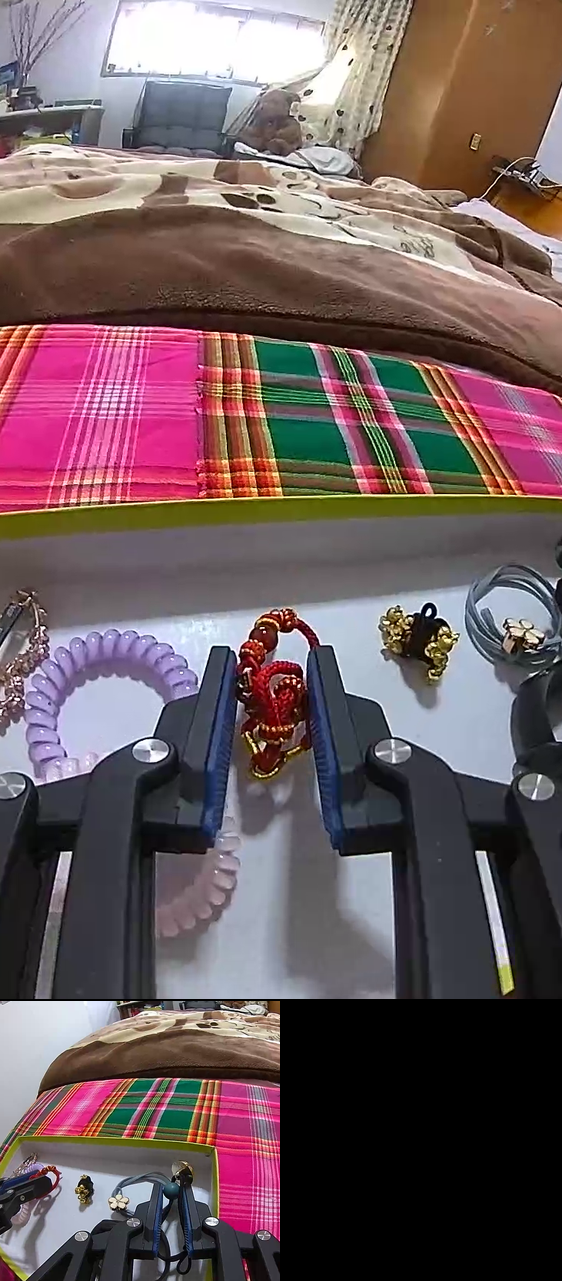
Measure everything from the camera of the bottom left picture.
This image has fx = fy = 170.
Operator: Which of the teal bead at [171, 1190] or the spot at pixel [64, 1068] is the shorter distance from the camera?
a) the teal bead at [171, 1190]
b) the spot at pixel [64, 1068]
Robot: a
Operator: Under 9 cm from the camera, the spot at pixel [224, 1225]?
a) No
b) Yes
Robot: b
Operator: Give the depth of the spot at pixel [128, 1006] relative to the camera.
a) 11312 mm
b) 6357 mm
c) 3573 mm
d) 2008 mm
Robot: d
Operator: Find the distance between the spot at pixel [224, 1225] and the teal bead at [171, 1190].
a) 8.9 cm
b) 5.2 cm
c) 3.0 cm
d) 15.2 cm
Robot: b
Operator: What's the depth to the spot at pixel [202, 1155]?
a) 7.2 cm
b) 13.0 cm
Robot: b
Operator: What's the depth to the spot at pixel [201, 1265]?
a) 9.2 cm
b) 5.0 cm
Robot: a
